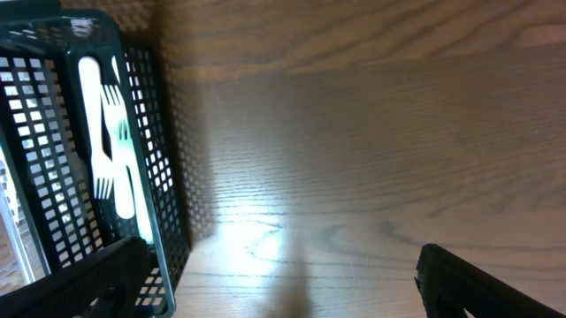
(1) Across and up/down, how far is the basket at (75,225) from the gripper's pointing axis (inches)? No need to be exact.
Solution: left: 9 in, then down: 5 in
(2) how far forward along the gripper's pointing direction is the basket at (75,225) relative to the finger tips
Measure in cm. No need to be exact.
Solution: approx. 18 cm
